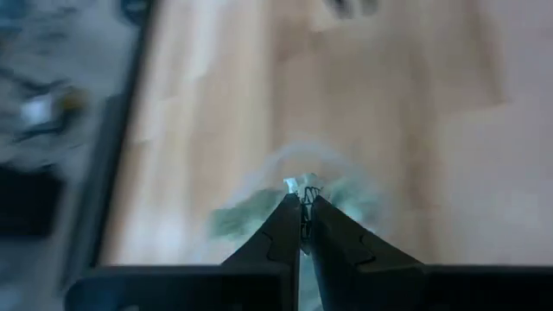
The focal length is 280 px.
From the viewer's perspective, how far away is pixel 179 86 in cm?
34.8

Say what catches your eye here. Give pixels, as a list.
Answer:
- Stevia packet (302, 185)

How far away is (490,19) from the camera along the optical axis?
0.628 ft

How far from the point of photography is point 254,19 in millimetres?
315

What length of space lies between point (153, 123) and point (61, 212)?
2332mm

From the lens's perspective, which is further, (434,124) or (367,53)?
(367,53)

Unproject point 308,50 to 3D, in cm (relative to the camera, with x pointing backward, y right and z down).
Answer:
(-26.3, 2.8, -10.2)

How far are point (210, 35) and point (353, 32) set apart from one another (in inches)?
7.37

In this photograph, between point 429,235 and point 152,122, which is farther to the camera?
point 152,122

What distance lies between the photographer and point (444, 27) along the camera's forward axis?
0.20 m

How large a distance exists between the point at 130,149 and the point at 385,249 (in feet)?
1.21

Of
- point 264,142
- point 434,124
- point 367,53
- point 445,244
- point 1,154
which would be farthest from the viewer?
point 1,154

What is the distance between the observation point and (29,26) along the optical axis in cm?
343.8

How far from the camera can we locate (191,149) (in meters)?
0.30

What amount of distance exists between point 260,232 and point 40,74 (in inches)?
154.32

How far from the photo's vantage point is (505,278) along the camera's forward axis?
35 mm

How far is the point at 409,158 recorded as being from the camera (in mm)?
191

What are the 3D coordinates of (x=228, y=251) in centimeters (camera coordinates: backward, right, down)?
(-24.2, -4.3, 8.1)
